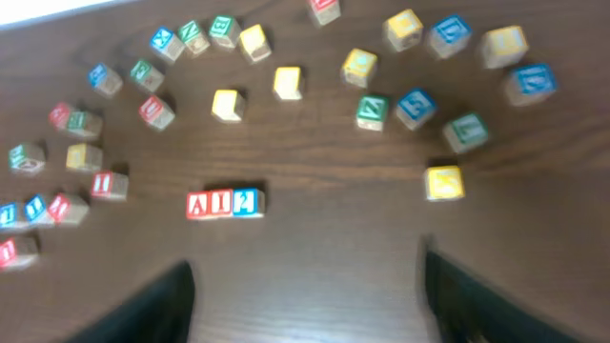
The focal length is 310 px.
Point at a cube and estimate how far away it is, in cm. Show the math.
Location: (505, 47)
Edges: (498, 28), (509, 64)
Size in the image = √((509 − 498)² + (64 − 28)²) = 38 px
True size ≈ 4.2 cm
Distance = focal length × true size / size in the image = 310 × 4.2 / 38 = 34.3 cm
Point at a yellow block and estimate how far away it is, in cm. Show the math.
Location: (405, 24)
Edges: (393, 30), (417, 18)
Size in the image = √((417 − 393)² + (30 − 18)²) = 27 px
True size ≈ 3.1 cm
Distance = focal length × true size / size in the image = 310 × 3.1 / 27 = 35.6 cm
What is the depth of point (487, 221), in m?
0.33
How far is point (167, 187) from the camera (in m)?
0.42
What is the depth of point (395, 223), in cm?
34.9
